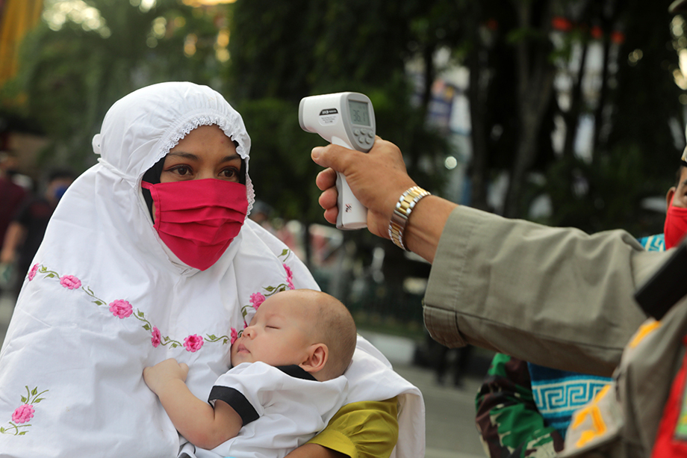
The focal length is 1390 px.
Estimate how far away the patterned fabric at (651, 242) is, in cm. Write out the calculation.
Edge pixels: (638, 240), (664, 241)
True size: about 2.9 cm
Size in the image = sqrt((664 - 638)^2 + (241 - 240)^2) = 26 px
Distance from the camera = focal length * true size / size in the image = 1390 * 2.9 / 26 = 155.0 cm
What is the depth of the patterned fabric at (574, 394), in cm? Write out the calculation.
Edge pixels: (530, 380), (612, 380)
True size: about 8.7 cm
Size in the image = 612 - 530 = 82 px
Distance from the camera = focal length * true size / size in the image = 1390 * 8.7 / 82 = 147.5 cm
